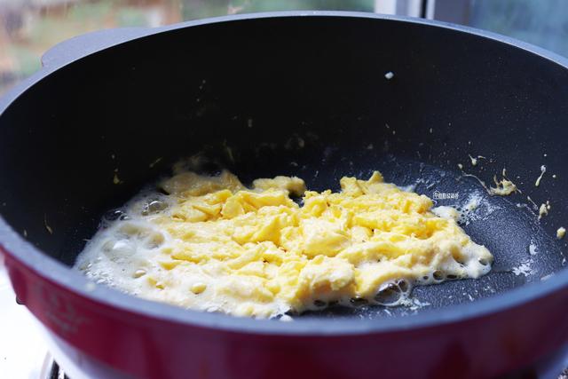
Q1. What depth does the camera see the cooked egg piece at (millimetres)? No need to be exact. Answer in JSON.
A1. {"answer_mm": 386}

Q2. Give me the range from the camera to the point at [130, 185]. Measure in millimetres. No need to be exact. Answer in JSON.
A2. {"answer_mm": 423}

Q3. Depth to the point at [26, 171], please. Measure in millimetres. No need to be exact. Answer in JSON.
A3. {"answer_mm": 355}

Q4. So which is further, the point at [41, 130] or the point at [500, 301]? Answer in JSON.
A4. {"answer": "point at [41, 130]"}

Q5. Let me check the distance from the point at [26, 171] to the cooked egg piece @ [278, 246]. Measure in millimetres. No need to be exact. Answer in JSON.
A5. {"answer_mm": 108}

